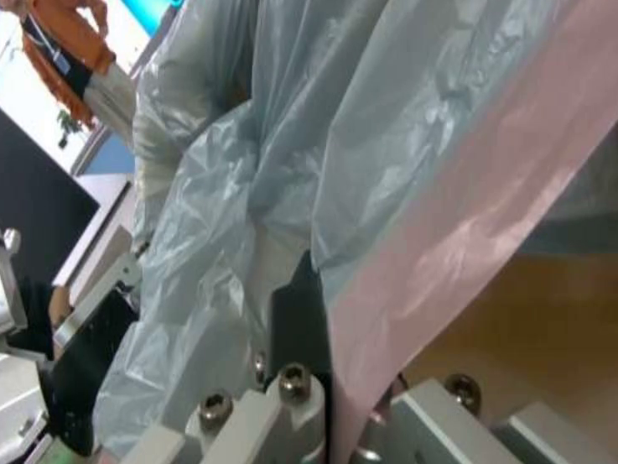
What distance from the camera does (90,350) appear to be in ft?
0.574

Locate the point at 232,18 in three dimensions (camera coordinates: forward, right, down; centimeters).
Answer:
(16.5, -3.1, -6.5)

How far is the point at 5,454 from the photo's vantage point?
147 mm

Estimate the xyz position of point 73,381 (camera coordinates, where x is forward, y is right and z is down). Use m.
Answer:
(0.166, -0.099, 0.047)

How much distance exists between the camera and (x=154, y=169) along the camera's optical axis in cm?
19.6

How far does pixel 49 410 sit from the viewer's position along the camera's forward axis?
0.156m

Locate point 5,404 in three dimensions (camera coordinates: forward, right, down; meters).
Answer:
(0.149, -0.116, 0.049)

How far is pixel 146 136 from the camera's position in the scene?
194 millimetres

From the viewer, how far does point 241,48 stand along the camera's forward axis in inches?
6.75

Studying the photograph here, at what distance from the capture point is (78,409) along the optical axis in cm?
16.9

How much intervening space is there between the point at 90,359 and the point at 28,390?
26 millimetres

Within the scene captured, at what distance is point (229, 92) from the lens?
0.598 ft

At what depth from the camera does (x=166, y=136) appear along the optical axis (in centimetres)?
18.9
